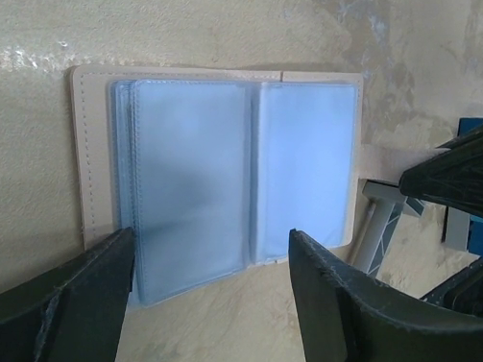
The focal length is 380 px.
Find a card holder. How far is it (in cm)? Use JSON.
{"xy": [228, 165], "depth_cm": 17.8}
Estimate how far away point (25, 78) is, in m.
0.126
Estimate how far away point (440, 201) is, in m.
0.199
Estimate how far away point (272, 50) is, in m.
0.192
